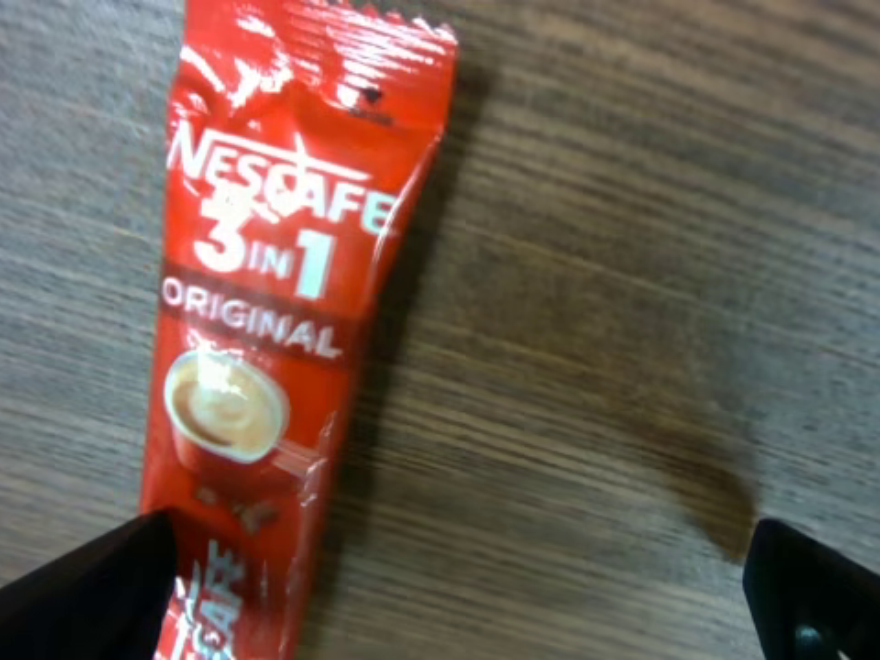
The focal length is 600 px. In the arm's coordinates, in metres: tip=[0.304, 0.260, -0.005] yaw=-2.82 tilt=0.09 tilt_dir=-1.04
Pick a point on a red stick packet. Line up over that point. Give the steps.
Red stick packet: pixel (312, 85)
Going straight down, the gripper lands at: (459, 522)
Offset right in the image ≈ -0.018 m
Offset up in the image ≈ 0.068 m
Image right, in the arm's axes = (cos(yaw), sin(yaw)) = (cos(-2.82), sin(-2.82)) = (-0.949, -0.316)
Image up, in the arm's axes = (-sin(yaw), cos(yaw)) = (0.316, -0.949)
Move = offset right * image right + offset up * image up = -0.018 * (-0.949, -0.316) + 0.068 * (0.316, -0.949) = (0.039, -0.059) m
New position = tip + move = (0.304, 0.260) + (0.039, -0.059) = (0.343, 0.201) m
Distance to move = sqrt(0.039^2 + (-0.059)^2) = 0.071 m
Lined up already (within 0.02 m)? 0.071 >= 0.02, so no
